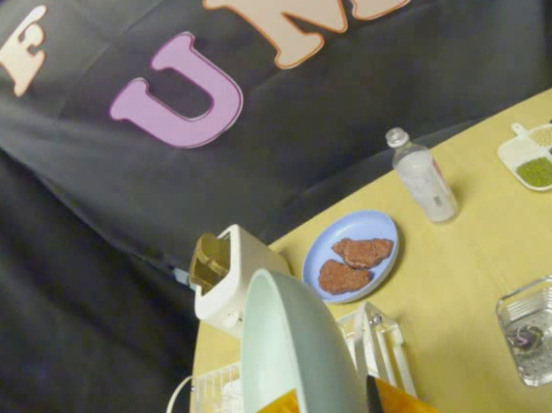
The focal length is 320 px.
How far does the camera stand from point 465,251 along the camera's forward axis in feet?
1.338

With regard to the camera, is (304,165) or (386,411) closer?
(386,411)

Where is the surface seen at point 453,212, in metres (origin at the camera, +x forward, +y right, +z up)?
(0.453, 0.283, -0.003)

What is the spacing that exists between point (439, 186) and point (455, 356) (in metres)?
0.281

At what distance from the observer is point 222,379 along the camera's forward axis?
0.581m

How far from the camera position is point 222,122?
0.757 meters

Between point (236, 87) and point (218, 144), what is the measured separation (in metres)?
0.174

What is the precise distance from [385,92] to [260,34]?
32.8 cm

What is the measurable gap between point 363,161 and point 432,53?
371 mm

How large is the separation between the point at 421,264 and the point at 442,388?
0.229 meters

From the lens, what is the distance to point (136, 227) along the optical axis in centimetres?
94.4

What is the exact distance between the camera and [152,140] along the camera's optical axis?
785 mm

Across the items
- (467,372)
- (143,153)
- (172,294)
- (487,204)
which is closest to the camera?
(467,372)

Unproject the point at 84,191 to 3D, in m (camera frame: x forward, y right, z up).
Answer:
(0.851, -0.598, 0.083)

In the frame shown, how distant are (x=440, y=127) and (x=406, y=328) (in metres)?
0.582

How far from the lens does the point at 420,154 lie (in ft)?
1.353

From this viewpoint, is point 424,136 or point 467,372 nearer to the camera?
point 467,372

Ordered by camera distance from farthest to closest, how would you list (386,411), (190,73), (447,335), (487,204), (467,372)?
1. (190,73)
2. (487,204)
3. (447,335)
4. (467,372)
5. (386,411)

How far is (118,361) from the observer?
67.3 cm

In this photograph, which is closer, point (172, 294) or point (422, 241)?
point (422, 241)

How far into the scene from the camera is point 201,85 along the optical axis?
69.7cm

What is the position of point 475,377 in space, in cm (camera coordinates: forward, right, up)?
(26.1, 22.4, -22.5)

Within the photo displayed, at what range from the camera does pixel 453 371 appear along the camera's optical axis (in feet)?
0.942
